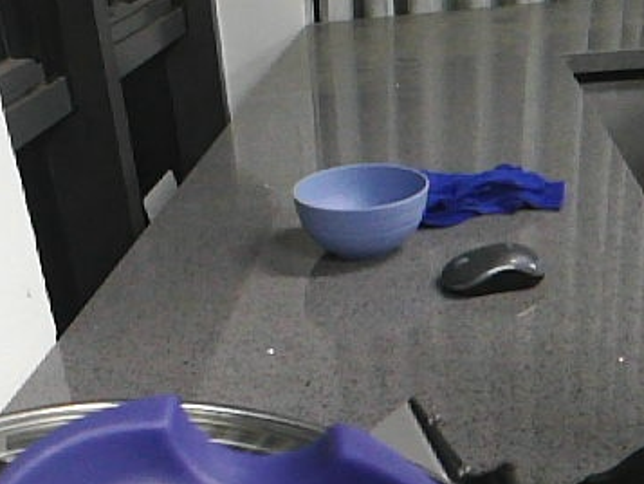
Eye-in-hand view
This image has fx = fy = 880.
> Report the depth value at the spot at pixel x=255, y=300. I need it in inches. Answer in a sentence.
The spot at pixel x=255, y=300 is at a depth of 34.7 in.
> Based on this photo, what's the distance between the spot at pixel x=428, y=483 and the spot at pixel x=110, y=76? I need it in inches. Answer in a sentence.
The Euclidean distance from the spot at pixel x=428, y=483 to the spot at pixel x=110, y=76 measures 64.4 in.
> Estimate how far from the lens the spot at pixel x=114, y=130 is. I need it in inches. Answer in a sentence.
The camera sees the spot at pixel x=114, y=130 at a depth of 65.5 in.
